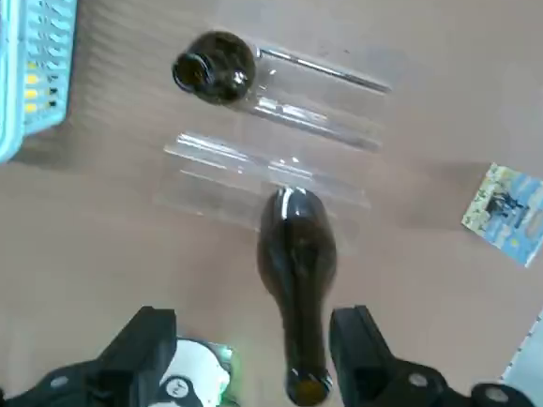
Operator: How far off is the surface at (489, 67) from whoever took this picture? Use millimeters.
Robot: 570 mm
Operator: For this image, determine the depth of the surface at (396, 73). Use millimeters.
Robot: 575 mm
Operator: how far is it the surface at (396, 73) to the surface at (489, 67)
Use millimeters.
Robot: 150 mm
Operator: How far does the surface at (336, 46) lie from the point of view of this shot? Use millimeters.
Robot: 564 mm
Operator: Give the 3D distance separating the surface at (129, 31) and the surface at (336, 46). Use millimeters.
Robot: 322 mm
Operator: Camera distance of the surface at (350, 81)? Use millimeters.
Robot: 580 mm
